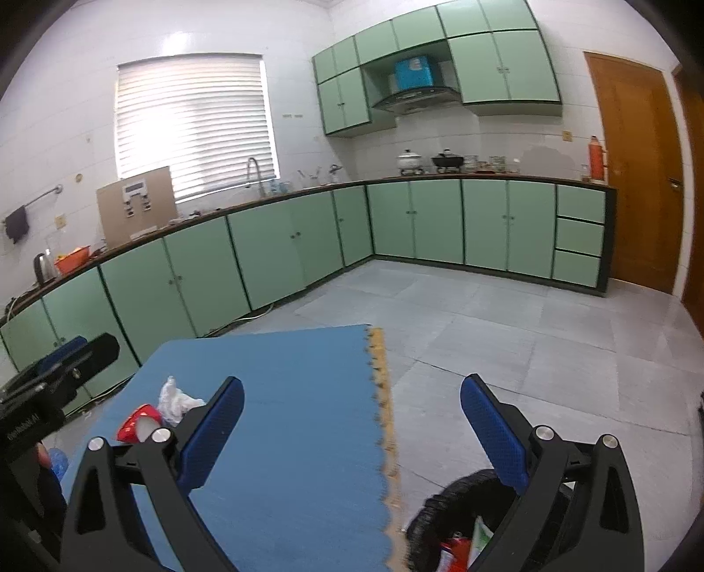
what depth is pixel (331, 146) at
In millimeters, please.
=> 2666 millimeters
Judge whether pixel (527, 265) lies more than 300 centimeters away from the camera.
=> Nope
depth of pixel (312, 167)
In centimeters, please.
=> 254.7 centimeters
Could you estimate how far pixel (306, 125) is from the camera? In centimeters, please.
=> 238.1 centimeters
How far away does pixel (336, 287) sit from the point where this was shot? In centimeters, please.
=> 218.9 centimeters
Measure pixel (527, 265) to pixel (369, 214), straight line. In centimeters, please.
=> 151.1 centimeters
